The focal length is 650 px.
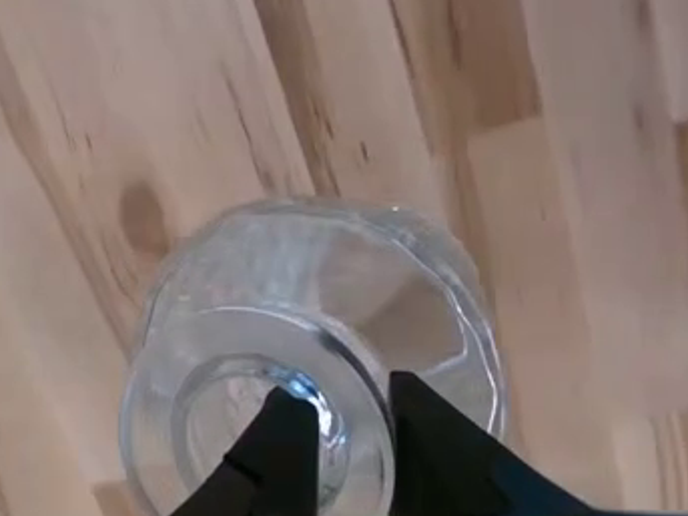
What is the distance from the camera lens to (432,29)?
237mm

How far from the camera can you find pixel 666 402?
0.929 ft

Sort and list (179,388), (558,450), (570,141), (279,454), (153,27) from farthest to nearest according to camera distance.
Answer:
(558,450)
(570,141)
(153,27)
(179,388)
(279,454)

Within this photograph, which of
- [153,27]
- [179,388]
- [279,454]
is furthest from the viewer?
[153,27]

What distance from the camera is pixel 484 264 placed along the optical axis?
0.856 ft

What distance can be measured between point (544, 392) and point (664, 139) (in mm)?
108

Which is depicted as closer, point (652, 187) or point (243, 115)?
point (243, 115)

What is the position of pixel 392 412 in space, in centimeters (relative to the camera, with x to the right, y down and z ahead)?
(0.7, 2.2, 9.4)

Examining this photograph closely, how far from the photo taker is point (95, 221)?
0.242 m

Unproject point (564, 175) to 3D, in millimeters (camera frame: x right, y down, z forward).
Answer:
(82, -30, 255)

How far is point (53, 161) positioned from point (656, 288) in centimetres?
23.9

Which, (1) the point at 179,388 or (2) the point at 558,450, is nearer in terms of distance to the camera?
(1) the point at 179,388

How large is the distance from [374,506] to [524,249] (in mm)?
183

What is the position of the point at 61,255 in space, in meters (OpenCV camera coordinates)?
(-0.110, -0.001, 0.243)

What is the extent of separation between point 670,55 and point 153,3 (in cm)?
18.5

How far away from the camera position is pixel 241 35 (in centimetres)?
23.1

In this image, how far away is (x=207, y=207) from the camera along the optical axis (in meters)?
0.245

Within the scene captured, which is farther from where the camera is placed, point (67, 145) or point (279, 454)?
point (67, 145)

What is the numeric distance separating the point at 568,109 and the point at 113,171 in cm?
16.9

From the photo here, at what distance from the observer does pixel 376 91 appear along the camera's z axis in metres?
0.241

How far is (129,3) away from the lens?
0.225 meters

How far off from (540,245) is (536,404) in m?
0.068

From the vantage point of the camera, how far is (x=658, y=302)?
271 mm
